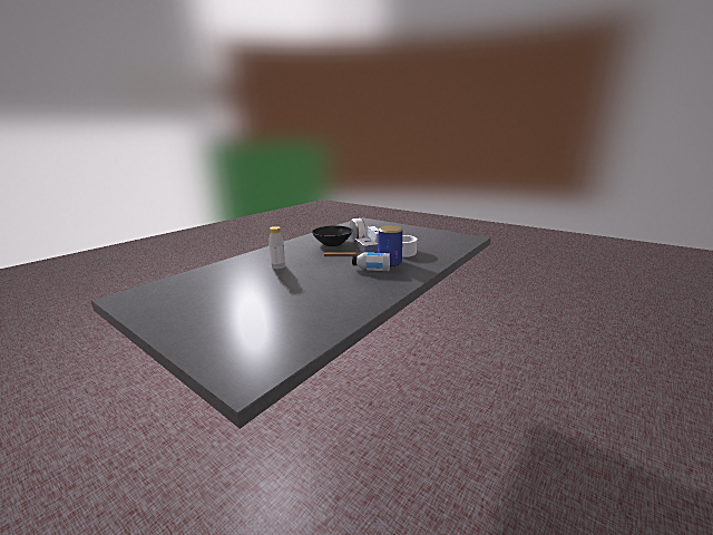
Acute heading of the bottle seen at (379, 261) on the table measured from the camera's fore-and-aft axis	79°
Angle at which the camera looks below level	21°
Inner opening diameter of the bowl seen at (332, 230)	140 millimetres
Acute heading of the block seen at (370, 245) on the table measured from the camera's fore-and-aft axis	20°
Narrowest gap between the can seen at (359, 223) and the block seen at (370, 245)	33 millimetres
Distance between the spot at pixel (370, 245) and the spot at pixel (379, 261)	169 millimetres
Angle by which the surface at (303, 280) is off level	0°
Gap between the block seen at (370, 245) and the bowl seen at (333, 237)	30 millimetres
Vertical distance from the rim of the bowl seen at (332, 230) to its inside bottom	41 millimetres
